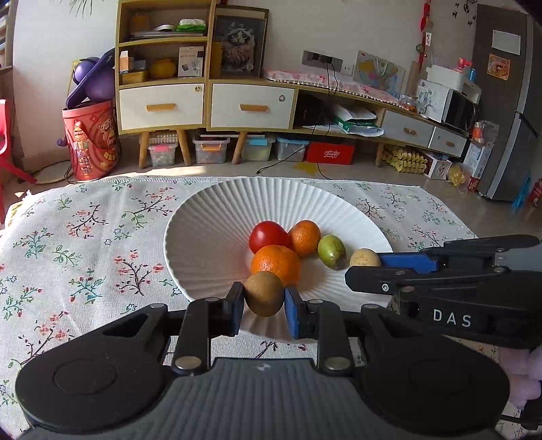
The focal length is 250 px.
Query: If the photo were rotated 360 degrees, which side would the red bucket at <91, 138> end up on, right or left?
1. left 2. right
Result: 1
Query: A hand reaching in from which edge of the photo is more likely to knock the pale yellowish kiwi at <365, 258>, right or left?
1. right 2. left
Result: 1
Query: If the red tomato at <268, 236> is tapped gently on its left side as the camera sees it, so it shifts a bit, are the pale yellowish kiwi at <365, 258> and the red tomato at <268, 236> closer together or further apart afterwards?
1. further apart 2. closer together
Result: 2
